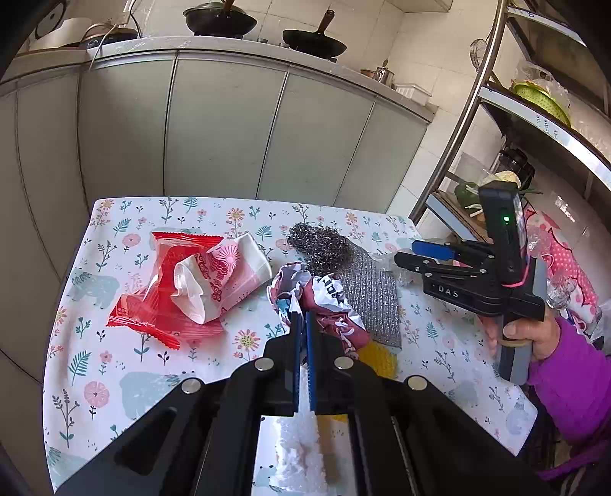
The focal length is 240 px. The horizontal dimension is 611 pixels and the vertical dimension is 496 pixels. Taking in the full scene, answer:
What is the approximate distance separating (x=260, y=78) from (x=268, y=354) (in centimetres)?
86.3

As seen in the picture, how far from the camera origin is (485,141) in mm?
700

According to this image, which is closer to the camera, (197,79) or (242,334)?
(242,334)

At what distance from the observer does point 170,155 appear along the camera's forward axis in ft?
2.320

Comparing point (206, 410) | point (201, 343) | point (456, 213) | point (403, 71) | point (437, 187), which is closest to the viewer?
point (206, 410)

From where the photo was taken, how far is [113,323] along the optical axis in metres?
0.121

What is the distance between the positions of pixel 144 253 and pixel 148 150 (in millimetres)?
716

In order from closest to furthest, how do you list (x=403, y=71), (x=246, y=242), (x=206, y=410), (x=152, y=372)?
(x=206, y=410)
(x=152, y=372)
(x=246, y=242)
(x=403, y=71)

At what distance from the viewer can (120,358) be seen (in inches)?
4.94

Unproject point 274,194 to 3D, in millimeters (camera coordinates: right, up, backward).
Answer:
(-126, 284, -1009)

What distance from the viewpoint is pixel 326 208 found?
0.349 m

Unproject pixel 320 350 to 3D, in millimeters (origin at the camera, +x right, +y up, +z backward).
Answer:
(7, -36, -89)

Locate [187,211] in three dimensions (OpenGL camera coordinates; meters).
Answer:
(-0.141, 0.059, -0.260)

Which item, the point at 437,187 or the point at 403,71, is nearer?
the point at 437,187

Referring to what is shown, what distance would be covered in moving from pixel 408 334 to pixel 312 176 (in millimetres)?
901

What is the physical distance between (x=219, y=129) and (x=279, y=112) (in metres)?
0.226

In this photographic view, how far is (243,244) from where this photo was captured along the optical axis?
8.34 inches

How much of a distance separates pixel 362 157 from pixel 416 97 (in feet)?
1.373

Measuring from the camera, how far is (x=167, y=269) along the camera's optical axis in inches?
6.37

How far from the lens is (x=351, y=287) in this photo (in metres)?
0.249

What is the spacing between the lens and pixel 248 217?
0.289 m

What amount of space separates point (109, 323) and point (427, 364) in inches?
11.34

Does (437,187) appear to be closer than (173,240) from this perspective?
No
